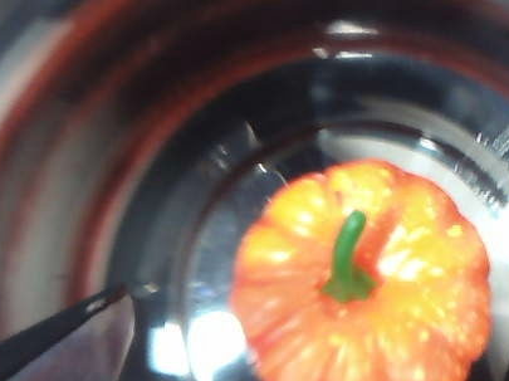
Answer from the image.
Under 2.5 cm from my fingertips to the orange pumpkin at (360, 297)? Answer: yes
